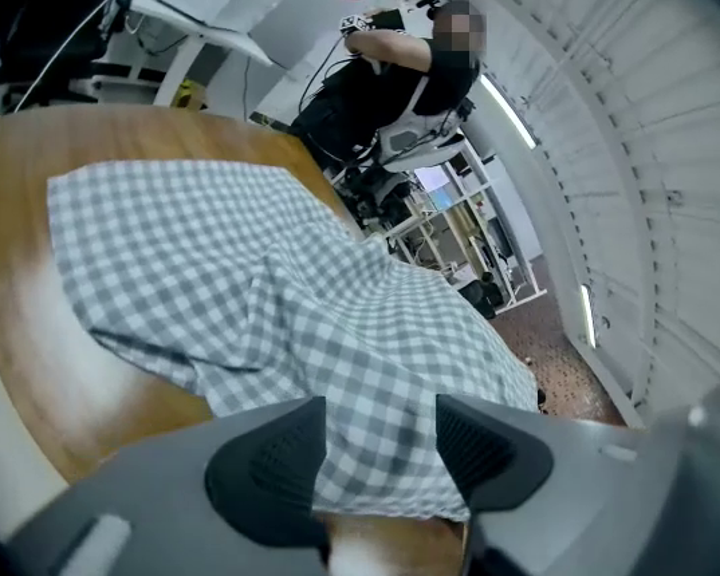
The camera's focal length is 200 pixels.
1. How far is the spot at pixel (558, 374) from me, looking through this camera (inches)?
It's roughly 100.5 in from the lens.
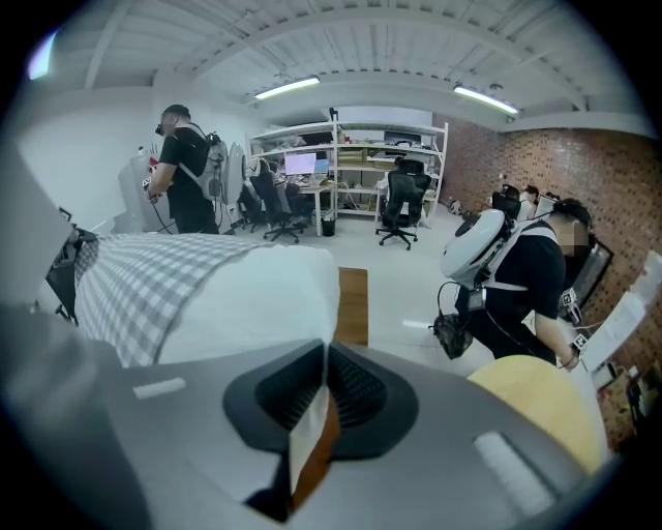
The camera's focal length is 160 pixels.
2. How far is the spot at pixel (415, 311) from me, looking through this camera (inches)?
It's roughly 44.3 in from the lens.
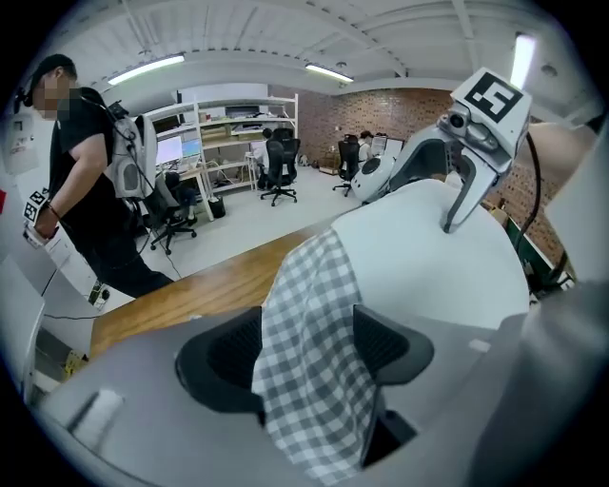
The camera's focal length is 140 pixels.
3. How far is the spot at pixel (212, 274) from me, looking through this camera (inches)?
It's roughly 10.4 in from the lens.
